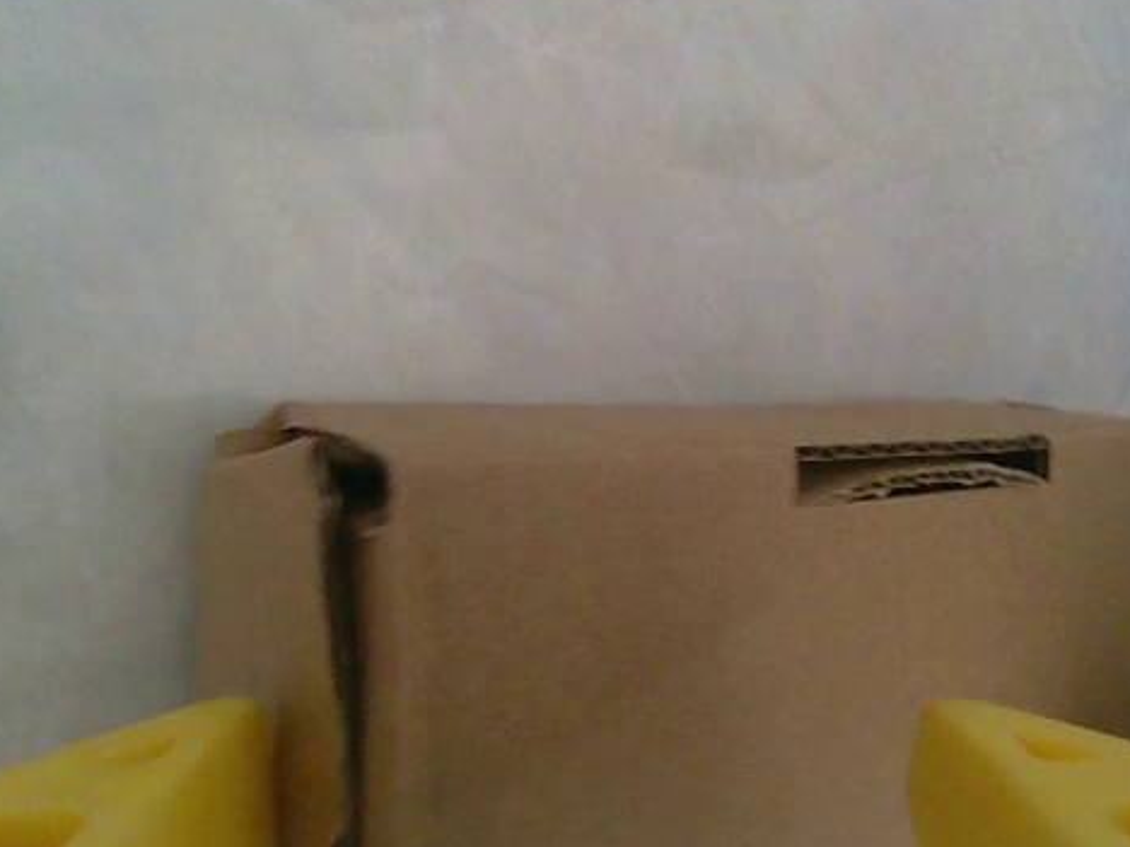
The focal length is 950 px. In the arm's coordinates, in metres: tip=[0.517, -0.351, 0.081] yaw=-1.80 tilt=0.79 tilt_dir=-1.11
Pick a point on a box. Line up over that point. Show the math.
Box: at (597, 667)
Spot straight below the gripper: (570, 741)
Offset right in the picture: about 0.003 m
Offset up in the picture: about 0.007 m
Picture right, in the arm's axes = (cos(yaw), sin(yaw)) = (cos(-1.80), sin(-1.80)) = (-0.227, -0.974)
Picture up, in the arm's axes = (-sin(yaw), cos(yaw)) = (0.974, -0.227)
Move = offset right * picture right + offset up * picture up = 0.003 * (-0.227, -0.974) + 0.007 * (0.974, -0.227) = (0.006, -0.005) m
New position = tip + move = (0.517, -0.351) + (0.006, -0.005) = (0.523, -0.356) m
Distance to move = sqrt(0.006^2 + (-0.005)^2) = 0.008 m
Already lined up (within 0.02 m)? 0.008 < 0.02, so yes
